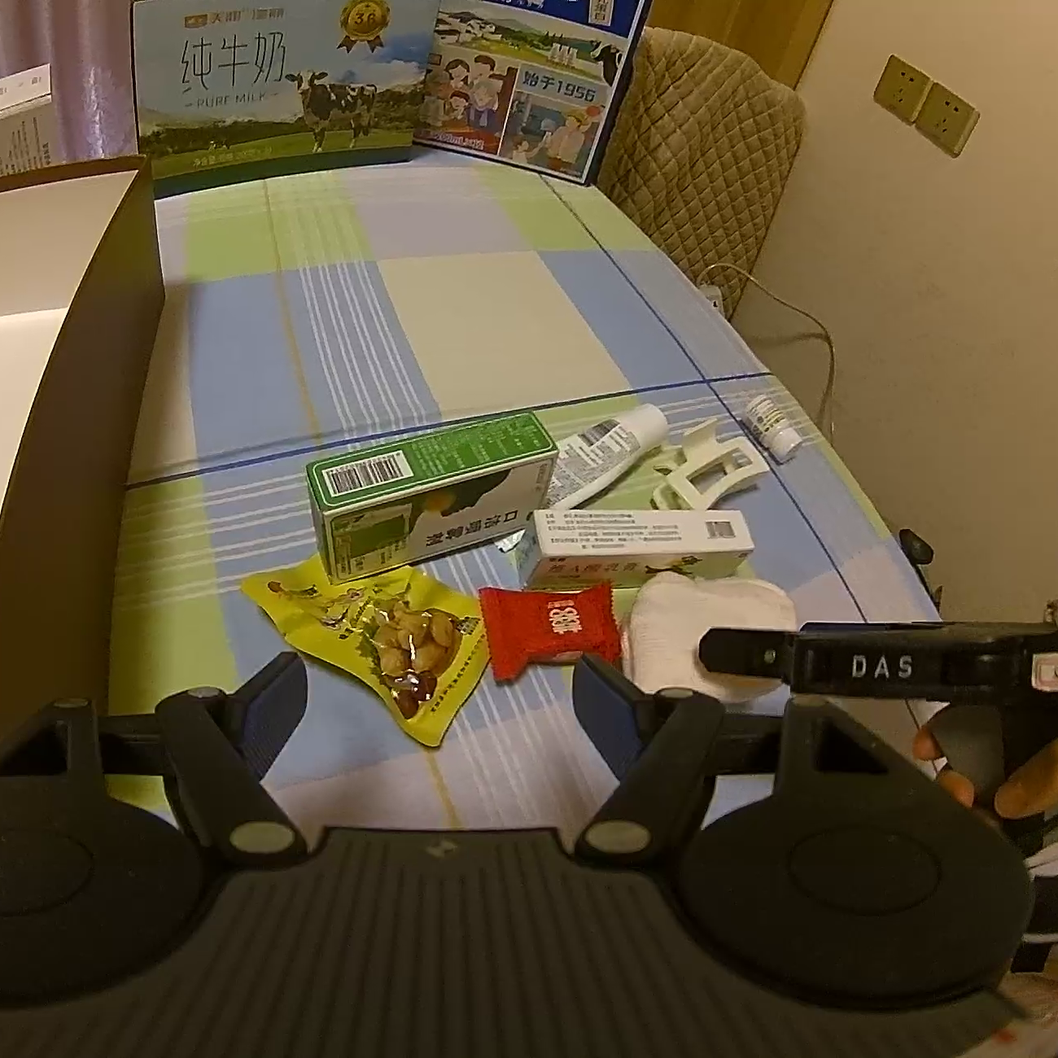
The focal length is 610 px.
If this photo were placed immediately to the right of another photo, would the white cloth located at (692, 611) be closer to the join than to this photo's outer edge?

no

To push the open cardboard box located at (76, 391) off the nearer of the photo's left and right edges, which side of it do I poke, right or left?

right

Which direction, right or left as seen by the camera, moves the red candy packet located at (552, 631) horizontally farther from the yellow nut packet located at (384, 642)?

right

